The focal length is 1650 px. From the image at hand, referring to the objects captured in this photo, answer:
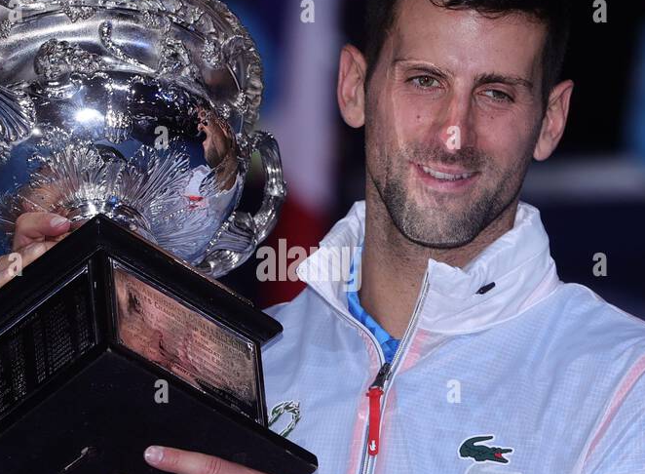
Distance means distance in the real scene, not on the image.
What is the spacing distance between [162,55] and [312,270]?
0.41 metres

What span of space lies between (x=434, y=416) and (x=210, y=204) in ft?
1.30

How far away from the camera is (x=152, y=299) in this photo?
1.80 m

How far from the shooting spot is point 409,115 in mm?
2078

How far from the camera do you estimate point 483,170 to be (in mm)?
2056

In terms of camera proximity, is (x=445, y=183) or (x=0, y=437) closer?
(x=0, y=437)

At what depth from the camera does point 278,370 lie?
2216mm

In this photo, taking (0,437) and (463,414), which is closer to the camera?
(0,437)

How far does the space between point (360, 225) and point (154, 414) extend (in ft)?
2.19

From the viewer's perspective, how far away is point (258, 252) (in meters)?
4.02

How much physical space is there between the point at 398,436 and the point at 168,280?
0.41m

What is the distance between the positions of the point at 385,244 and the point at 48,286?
0.55 m

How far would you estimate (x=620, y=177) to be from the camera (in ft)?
24.7

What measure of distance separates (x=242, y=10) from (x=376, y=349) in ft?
11.1

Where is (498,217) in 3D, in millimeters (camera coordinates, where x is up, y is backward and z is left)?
(24, -2126, -225)

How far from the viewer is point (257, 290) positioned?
16.9 ft

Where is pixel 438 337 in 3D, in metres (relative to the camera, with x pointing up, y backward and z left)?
(-0.13, -2.15, -0.15)

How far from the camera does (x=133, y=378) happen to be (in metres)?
1.67

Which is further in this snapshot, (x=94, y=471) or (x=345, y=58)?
(x=345, y=58)

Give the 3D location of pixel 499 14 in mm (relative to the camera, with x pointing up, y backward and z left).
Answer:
(271, -2032, -215)

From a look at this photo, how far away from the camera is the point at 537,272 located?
7.08ft
